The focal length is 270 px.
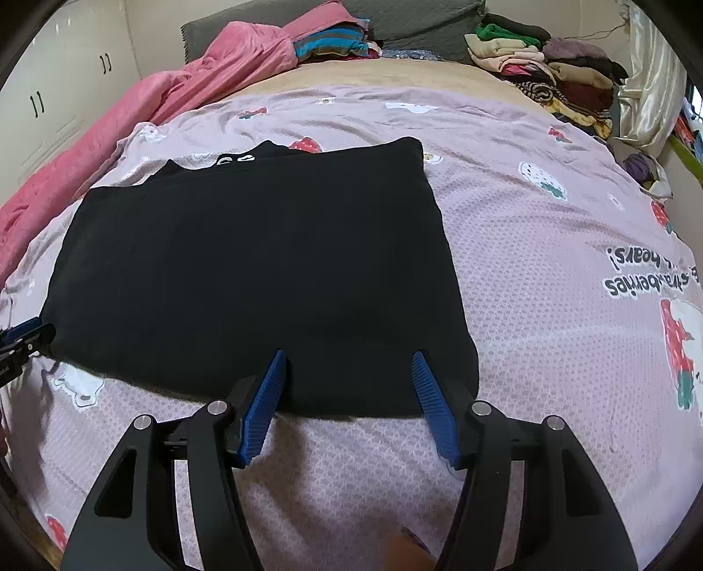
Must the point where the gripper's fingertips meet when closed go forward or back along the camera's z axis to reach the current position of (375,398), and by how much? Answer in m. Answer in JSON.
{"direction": "back", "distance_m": 0.020}

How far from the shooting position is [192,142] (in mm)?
338

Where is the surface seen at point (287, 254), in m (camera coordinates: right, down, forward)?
(-0.035, -0.019, 0.148)

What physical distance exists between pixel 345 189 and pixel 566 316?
17.2 cm

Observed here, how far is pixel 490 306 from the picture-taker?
143 millimetres

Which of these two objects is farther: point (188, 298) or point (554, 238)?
point (554, 238)

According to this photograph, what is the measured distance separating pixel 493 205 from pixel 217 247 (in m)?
0.216

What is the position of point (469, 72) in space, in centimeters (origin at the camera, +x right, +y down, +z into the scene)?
(55.8, -100.9, 85.9)

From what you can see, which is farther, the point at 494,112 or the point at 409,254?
the point at 494,112

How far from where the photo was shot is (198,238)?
165 mm

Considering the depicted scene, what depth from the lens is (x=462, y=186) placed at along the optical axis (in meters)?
0.216

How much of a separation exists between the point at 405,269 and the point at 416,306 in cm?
2.1

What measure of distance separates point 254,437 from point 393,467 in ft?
0.203

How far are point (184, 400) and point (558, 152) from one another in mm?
528

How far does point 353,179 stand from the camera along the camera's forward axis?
0.593ft

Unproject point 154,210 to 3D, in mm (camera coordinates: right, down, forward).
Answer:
(-182, -72, 195)

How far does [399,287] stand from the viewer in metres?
0.131

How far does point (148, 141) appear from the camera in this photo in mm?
416

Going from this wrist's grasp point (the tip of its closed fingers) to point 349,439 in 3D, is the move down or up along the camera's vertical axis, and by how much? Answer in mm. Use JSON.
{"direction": "down", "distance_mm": 29}

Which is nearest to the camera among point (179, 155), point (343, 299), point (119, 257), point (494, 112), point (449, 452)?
point (449, 452)

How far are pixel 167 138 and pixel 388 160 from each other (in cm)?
45.0

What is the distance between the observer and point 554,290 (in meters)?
0.145

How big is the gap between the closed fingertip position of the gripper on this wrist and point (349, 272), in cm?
4.5

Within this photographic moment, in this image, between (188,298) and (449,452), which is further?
(188,298)

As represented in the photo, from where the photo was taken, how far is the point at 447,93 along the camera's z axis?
401 millimetres

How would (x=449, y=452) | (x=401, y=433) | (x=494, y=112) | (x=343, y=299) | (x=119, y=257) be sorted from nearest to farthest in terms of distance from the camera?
1. (x=449, y=452)
2. (x=401, y=433)
3. (x=343, y=299)
4. (x=119, y=257)
5. (x=494, y=112)

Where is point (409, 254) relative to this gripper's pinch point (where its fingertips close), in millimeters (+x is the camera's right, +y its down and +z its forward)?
(31, -54, 11)
